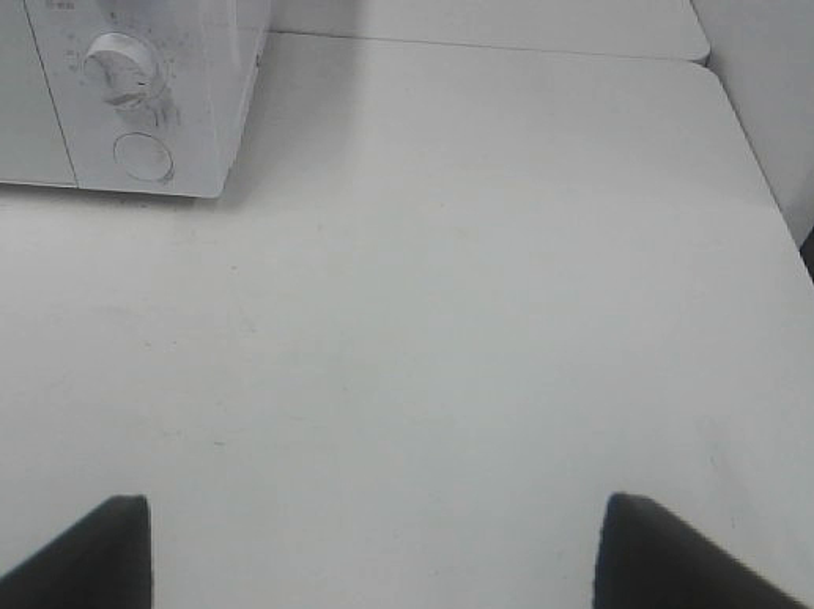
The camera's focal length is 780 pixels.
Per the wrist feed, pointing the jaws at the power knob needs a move up.
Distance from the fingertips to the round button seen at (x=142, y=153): 16.7 inches.
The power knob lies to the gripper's left.
